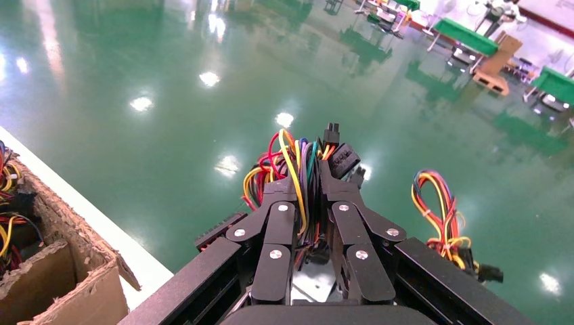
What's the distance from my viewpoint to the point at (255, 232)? Around 10.1 cm.
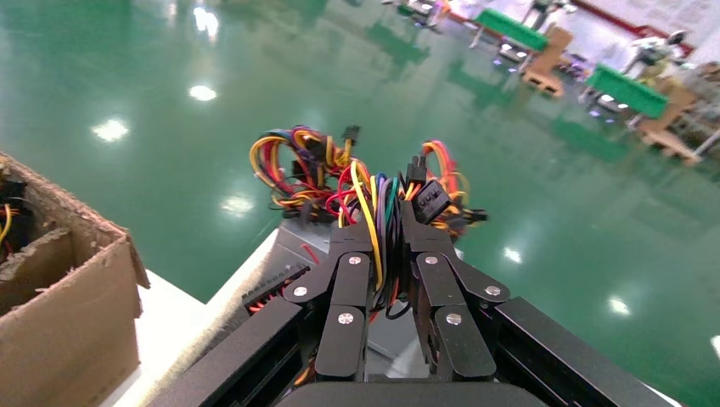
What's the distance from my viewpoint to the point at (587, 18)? Around 407.0 cm.
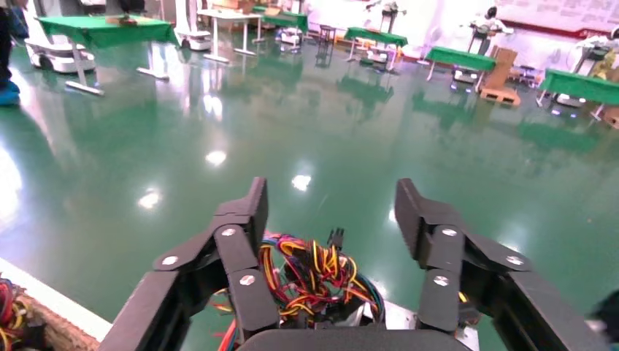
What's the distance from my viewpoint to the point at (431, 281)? Around 8.7 cm.
